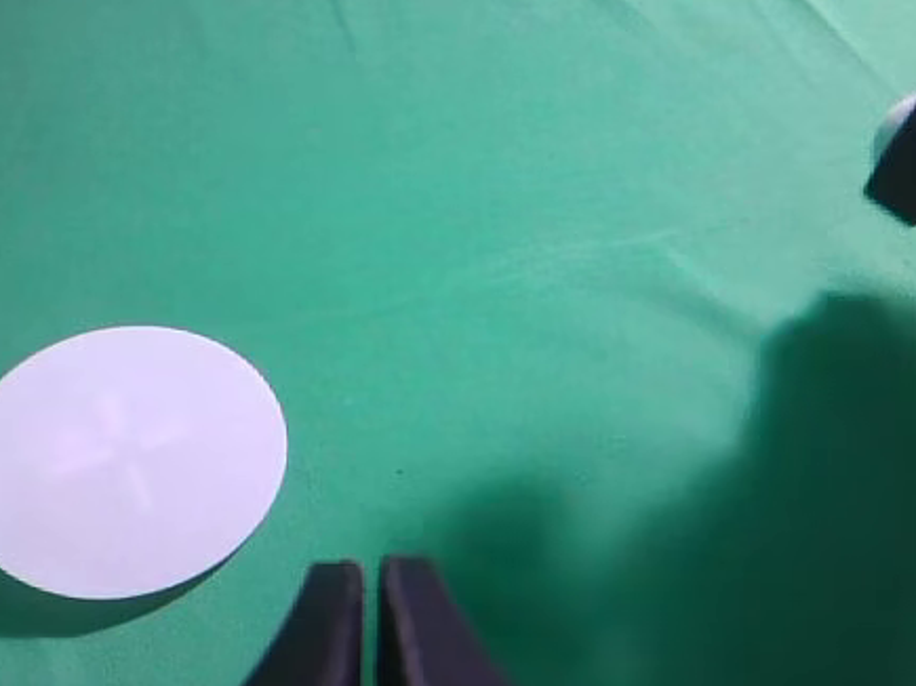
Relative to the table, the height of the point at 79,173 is 0 centimeters.
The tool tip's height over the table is 20 centimeters.
